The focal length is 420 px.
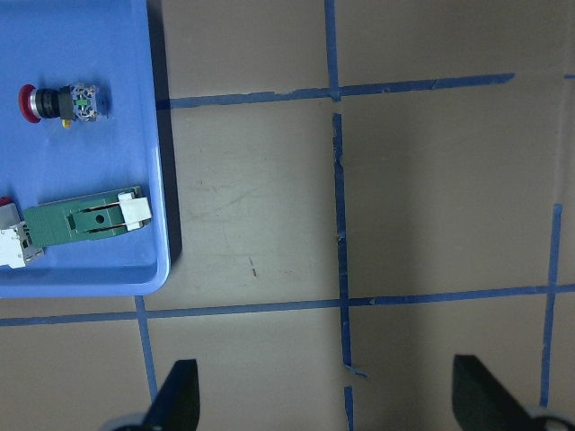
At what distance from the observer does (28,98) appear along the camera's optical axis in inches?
16.60

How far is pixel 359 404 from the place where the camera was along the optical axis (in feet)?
1.71

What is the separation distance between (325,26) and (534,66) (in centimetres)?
21.9

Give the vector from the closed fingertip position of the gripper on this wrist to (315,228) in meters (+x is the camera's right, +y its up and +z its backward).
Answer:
(0.017, 0.045, -0.309)

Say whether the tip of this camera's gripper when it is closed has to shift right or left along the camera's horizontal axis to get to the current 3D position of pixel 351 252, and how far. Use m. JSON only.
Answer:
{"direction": "right", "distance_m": 0.058}

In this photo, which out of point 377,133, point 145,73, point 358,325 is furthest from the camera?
point 358,325

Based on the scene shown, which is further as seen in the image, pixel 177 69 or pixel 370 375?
pixel 370 375

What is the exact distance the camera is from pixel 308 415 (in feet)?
1.72

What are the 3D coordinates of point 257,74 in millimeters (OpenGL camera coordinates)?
(-34, 148, -432)

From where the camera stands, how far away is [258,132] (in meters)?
0.45

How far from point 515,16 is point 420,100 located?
12.1 cm

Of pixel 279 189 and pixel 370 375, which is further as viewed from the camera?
pixel 370 375

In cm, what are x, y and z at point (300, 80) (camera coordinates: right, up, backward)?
(1.1, 14.2, -43.3)

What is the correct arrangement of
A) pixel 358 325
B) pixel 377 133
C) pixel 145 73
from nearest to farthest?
pixel 145 73 → pixel 377 133 → pixel 358 325

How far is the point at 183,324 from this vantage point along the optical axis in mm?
498

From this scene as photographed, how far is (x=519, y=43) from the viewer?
16.64 inches

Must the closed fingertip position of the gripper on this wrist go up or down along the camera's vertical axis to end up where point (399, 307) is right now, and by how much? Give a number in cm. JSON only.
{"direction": "down", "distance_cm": 4.9}

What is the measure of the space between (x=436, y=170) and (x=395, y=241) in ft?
0.29

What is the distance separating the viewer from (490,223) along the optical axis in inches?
18.35

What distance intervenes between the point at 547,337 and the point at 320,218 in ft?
1.02

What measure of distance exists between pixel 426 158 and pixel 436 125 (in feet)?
0.12

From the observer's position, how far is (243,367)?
1.673 feet

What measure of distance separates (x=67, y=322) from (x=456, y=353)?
469mm

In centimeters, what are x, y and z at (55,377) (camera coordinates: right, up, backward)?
(-29.1, -19.9, -51.6)

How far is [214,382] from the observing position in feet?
1.69

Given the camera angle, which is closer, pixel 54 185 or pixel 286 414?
pixel 54 185

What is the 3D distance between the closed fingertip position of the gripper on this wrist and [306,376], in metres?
0.38
